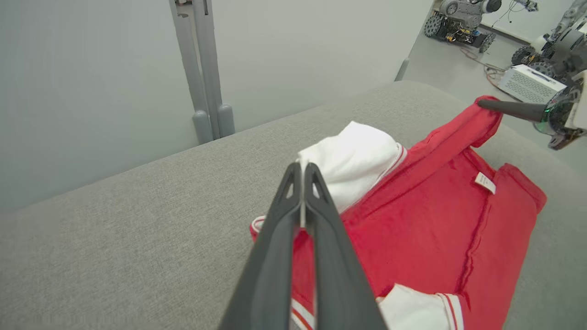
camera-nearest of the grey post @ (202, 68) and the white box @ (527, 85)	The grey post
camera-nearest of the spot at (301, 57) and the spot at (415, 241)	The spot at (415, 241)
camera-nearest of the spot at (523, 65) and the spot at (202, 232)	The spot at (202, 232)
